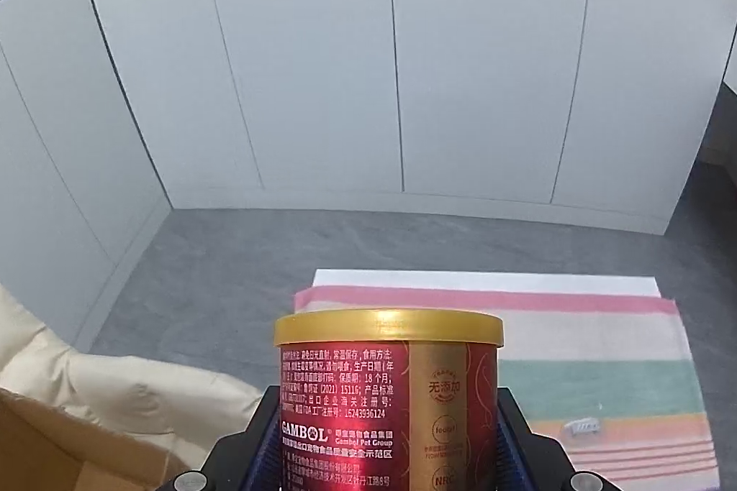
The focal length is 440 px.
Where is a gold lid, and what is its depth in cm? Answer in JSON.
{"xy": [378, 324], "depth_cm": 8.6}
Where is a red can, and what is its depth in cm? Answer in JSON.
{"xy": [386, 396], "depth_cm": 8.5}
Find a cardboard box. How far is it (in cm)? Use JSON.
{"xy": [26, 454], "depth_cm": 40.5}
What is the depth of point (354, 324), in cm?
8.7
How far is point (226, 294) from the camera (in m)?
1.27
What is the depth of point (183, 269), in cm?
134.8
